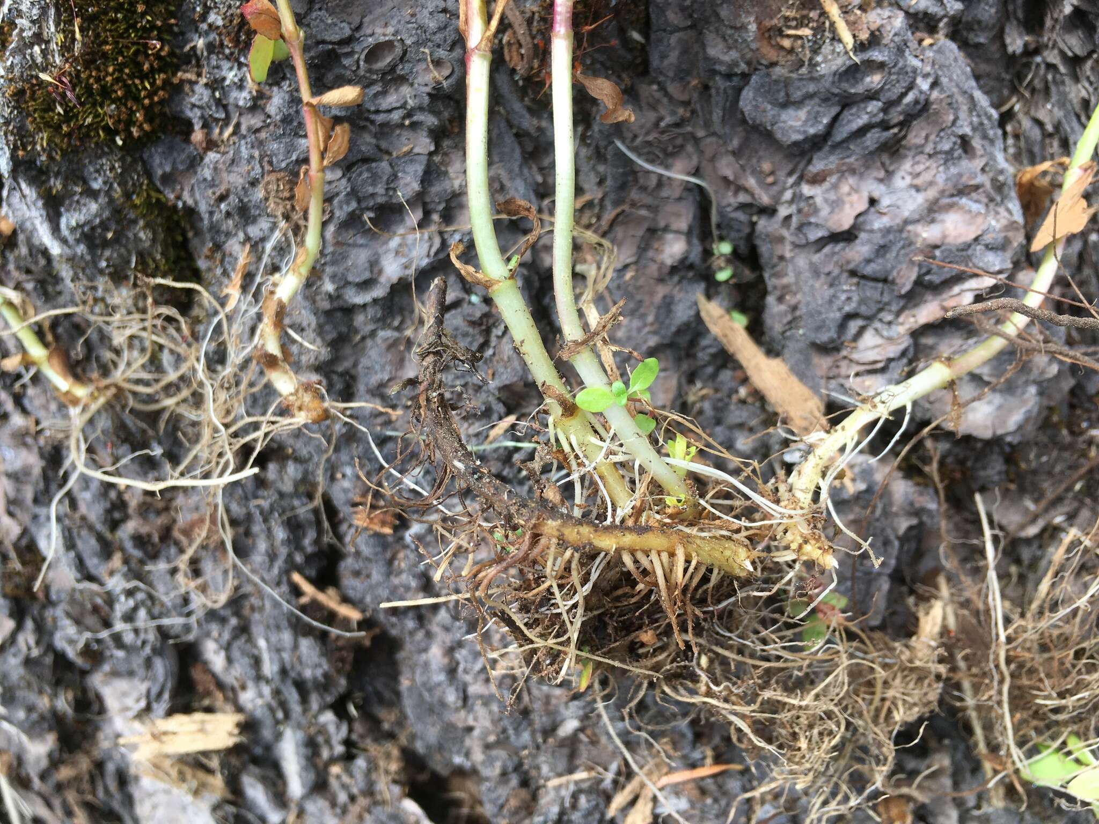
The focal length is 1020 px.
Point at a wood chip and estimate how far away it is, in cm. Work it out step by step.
Pixel: (766, 372)
Endpoints: (698, 295), (821, 429)
Size in pixels = sqrt((821 - 698)**2 + (429 - 295)**2) = 182 px
Physical size ~ 5.3 cm
Distance = focal length * physical size / size in pixels = 1020 * 5.3 / 182 = 29.7 cm
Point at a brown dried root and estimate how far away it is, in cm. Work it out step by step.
Pixel: (532, 509)
Endpoints: (420, 394), (743, 575)
Size in pixels = sqrt((743 - 420)**2 + (575 - 394)**2) = 370 px
Physical size ~ 8.8 cm
Distance = focal length * physical size / size in pixels = 1020 * 8.8 / 370 = 24.3 cm
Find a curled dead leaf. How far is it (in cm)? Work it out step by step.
Pixel: (522, 212)
Endpoints: (513, 198), (531, 245)
Size in pixels = sqrt((531 - 513)**2 + (245 - 198)**2) = 50 px
Physical size ~ 1.3 cm
Distance = focal length * physical size / size in pixels = 1020 * 1.3 / 50 = 26.5 cm
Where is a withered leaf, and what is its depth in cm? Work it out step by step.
Pixel: (1035, 188)
Endpoints: (1024, 221), (1046, 161)
Size in pixels = sqrt((1046 - 1024)**2 + (221 - 161)**2) = 64 px
Physical size ~ 1.8 cm
Distance = focal length * physical size / size in pixels = 1020 * 1.8 / 64 = 28.7 cm
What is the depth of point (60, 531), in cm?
31.4
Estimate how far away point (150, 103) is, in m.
0.28
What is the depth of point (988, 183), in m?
0.28
